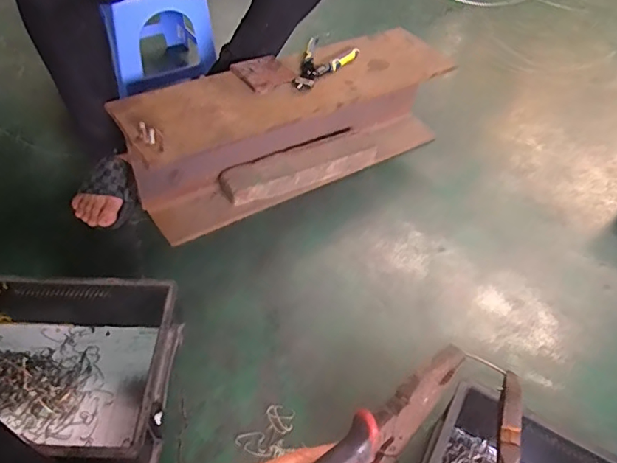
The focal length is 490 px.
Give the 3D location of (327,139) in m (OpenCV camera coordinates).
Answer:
(0.041, -0.199, 1.072)

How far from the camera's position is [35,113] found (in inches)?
50.30

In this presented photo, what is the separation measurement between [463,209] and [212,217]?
525 millimetres

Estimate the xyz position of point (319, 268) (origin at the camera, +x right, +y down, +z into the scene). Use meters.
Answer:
(0.020, 0.069, 0.916)

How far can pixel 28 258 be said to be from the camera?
894mm

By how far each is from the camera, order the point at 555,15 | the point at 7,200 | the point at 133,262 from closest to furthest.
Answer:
the point at 133,262 < the point at 7,200 < the point at 555,15

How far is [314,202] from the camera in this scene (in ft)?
3.357

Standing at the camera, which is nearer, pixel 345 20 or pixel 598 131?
pixel 598 131

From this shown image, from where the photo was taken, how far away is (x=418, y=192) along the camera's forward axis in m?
1.070

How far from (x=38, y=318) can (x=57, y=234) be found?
19.8 centimetres

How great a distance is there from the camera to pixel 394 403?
289mm

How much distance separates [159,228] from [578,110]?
3.763ft

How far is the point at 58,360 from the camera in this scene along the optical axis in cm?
74.4

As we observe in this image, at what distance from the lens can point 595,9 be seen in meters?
1.678

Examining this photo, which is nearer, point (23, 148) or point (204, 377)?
point (204, 377)

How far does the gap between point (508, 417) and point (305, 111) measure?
2.313ft

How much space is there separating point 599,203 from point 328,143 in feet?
1.978

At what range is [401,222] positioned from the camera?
100.6 cm

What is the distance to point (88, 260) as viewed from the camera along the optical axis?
0.895 metres

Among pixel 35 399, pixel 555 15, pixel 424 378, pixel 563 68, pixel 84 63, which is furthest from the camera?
pixel 555 15

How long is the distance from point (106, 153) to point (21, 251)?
0.775 ft

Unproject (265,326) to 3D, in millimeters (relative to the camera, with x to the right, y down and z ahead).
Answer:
(-72, 159, 824)

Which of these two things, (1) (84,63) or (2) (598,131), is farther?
(2) (598,131)
